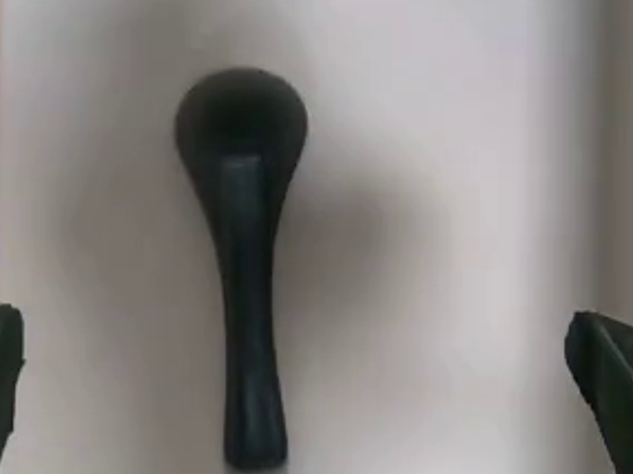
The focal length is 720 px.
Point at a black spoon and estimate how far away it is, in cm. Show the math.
Pixel: (248, 284)
Edges: (241, 69), (241, 470)
Size in the image = 470 − 69 = 401 px
True size ≈ 15.2 cm
Distance = focal length × true size / size in the image = 720 × 15.2 / 401 = 27.3 cm
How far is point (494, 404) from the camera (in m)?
0.28
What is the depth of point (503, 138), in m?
0.30
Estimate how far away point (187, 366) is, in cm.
27.7
